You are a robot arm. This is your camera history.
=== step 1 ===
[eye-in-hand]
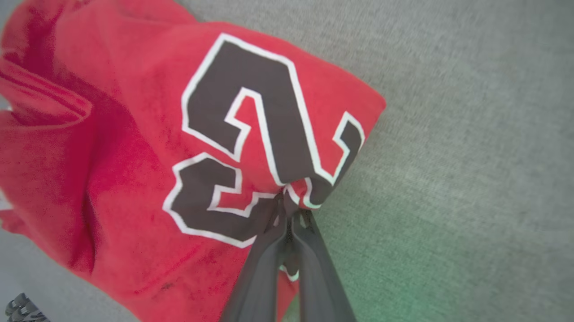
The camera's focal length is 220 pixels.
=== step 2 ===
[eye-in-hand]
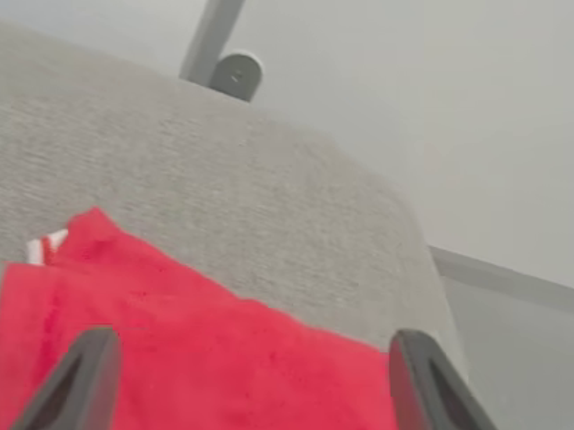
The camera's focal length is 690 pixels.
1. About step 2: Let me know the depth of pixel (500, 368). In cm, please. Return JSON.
{"value_cm": 82.5}
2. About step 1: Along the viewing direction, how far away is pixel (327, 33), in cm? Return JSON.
{"value_cm": 12.0}
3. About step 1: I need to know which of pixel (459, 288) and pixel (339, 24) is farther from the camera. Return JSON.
{"value": "pixel (339, 24)"}
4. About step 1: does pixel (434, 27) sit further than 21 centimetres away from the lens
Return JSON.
{"value": false}
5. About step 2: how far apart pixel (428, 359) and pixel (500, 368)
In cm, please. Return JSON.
{"value_cm": 77.5}
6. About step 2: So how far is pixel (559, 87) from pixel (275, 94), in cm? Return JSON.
{"value_cm": 27.7}
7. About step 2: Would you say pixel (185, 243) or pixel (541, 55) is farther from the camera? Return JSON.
{"value": "pixel (541, 55)"}
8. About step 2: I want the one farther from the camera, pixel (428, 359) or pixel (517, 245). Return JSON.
{"value": "pixel (517, 245)"}
